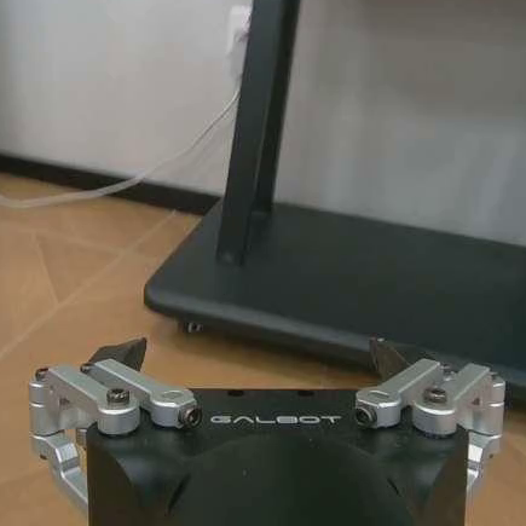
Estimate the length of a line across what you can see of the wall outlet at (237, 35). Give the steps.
Actual size: about 12.6 cm
Endpoints: (234, 77), (240, 6)
Apparent size = sqrt((240 - 234)^2 + (77 - 6)^2) = 71 px
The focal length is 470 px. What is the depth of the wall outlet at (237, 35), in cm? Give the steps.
Depth = focal length * actual size / apparent size = 470 * 12.6 / 71 = 83.4 cm
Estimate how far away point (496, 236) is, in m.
0.897
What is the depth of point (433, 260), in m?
0.769
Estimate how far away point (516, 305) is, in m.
0.661
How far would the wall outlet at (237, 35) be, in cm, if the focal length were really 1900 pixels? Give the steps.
Depth = focal length * actual size / apparent size = 1900 * 12.6 / 71 = 337.2 cm
